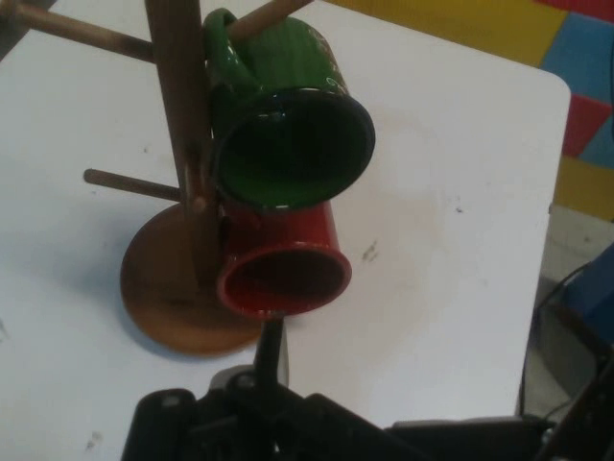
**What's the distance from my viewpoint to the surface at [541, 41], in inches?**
37.4

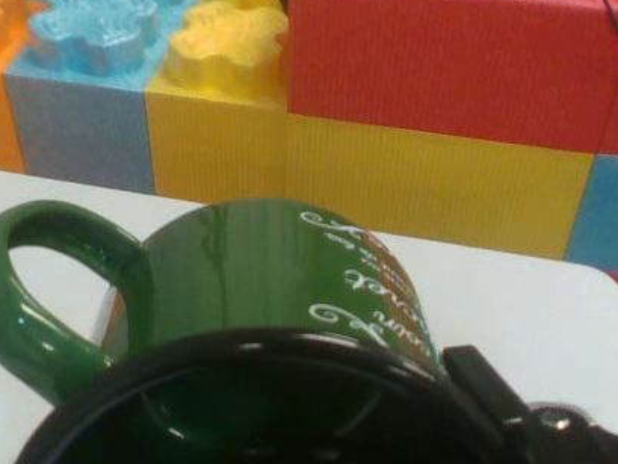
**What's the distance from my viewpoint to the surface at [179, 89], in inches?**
36.4

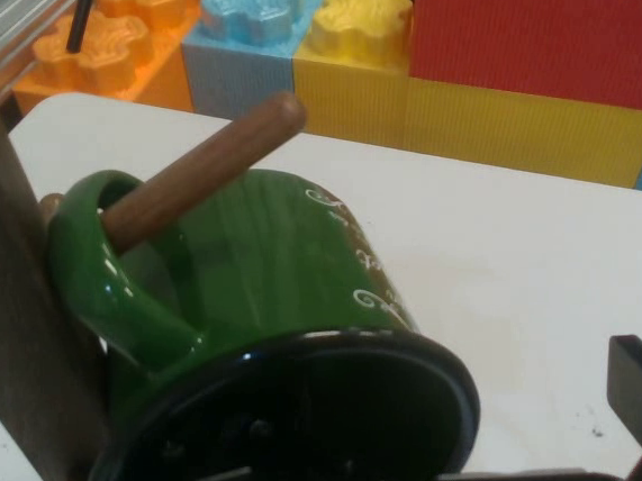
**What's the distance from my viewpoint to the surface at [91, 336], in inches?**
6.2

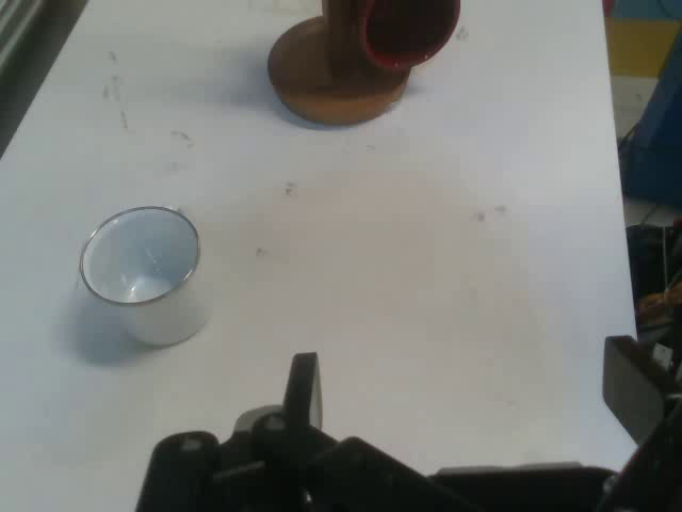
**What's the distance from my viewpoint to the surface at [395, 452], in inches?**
18.7

